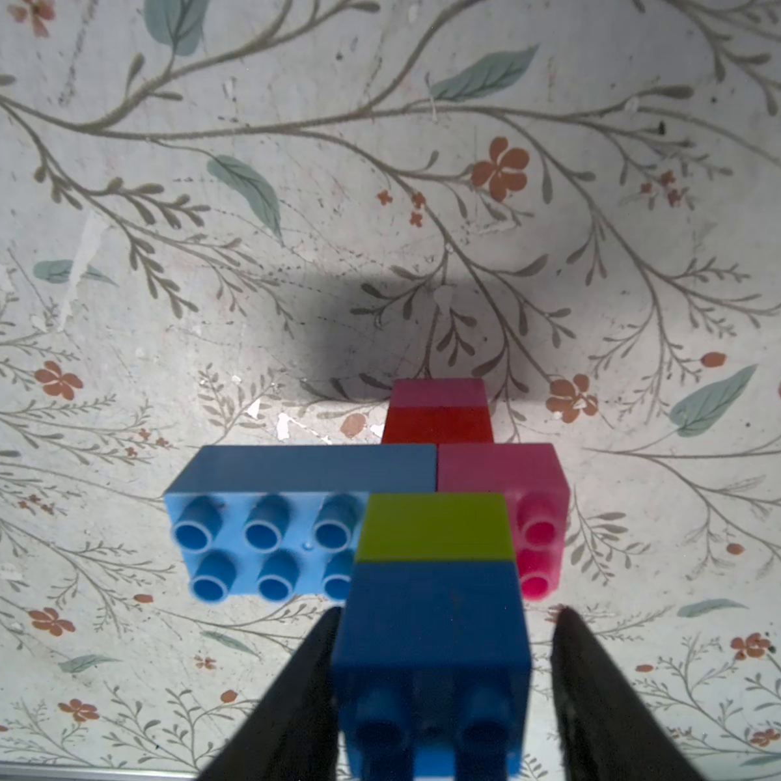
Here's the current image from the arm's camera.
If the robot shifts sideways to the camera's left, does it go toward or away from the pink brick at (536, 506)?
Options: away from | toward
away from
A person stands across from the camera looking straight at it. To that person, is the long light blue brick at (268, 519) on the right or left side of the pink brick at (536, 506)?
Options: left | right
right
If the lime green square brick at (435, 528) and the long light blue brick at (268, 519) are sorted by x with reverse=True, which ends up last, the long light blue brick at (268, 519) or the lime green square brick at (435, 528)?
Options: the lime green square brick | the long light blue brick
the long light blue brick
